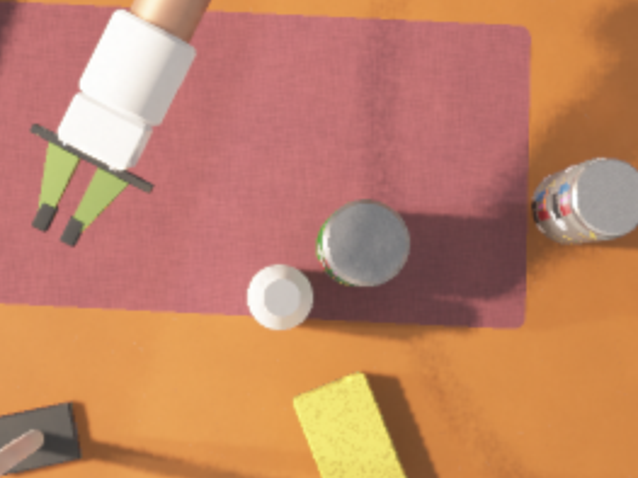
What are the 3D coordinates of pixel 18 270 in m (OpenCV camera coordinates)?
(-0.288, 0.030, 0.925)

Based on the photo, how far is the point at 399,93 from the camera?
3.132ft

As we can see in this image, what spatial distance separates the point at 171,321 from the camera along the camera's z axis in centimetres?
93.2

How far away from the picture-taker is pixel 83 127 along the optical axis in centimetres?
61.4

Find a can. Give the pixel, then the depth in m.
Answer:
(362, 243), 0.835 m

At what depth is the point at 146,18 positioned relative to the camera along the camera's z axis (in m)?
0.60

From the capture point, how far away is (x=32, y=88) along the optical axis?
3.063ft

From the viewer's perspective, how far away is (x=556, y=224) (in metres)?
0.89

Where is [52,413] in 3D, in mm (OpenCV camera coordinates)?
(-248, 161, 907)

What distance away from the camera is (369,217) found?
32.93 inches

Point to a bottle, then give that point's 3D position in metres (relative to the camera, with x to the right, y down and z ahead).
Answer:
[280, 297], at (-0.032, 0.046, 0.791)

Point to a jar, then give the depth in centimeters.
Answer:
(590,202), 83.5 centimeters

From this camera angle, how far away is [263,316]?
32.39 inches

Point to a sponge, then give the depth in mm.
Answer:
[350, 442], 904 mm
